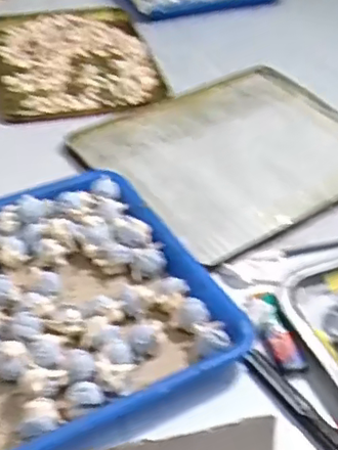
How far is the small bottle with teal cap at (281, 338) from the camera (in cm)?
51.7
